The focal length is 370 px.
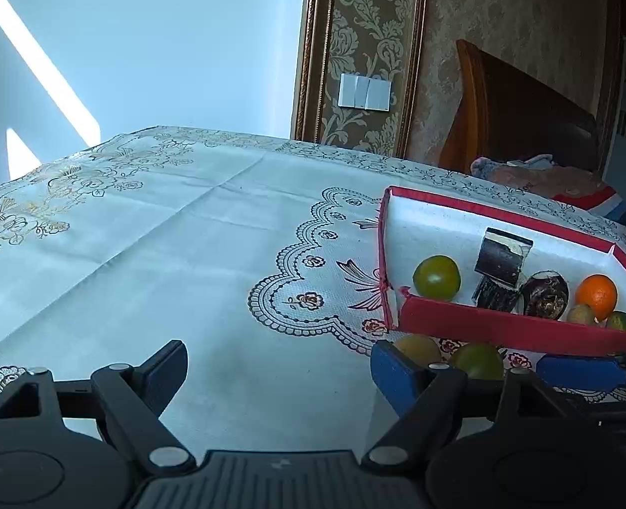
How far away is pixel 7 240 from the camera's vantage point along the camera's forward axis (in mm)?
252

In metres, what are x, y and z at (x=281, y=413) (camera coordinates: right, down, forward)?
(-0.014, 0.075, 0.165)

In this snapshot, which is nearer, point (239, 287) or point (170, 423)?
point (170, 423)

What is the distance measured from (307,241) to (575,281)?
28.6cm

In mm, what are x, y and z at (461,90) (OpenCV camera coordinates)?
(546, -586, 1184)

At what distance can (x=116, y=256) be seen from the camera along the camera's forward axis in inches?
10.26

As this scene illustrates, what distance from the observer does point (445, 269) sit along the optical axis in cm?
25.2

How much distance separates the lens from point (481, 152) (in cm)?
117.4

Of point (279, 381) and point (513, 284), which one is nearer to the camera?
point (279, 381)

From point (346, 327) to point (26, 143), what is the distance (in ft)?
2.71

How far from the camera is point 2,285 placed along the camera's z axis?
201mm

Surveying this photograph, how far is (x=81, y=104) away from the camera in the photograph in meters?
0.67

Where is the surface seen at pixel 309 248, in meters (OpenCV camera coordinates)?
(-0.003, -0.005, 0.314)

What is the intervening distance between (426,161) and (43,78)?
3.915 feet

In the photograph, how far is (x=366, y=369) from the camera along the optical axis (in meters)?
0.20

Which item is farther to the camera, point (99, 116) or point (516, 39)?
point (516, 39)

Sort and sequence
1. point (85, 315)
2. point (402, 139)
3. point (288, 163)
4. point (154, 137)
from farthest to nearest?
point (402, 139), point (154, 137), point (288, 163), point (85, 315)

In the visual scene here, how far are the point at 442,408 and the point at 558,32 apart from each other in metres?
2.28

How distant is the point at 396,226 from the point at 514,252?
15.7cm

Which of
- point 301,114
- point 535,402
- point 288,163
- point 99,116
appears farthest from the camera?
point 301,114

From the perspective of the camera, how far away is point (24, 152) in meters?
0.64

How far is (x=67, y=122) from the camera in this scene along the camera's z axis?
67.1cm

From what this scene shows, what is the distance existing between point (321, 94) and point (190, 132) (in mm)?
379
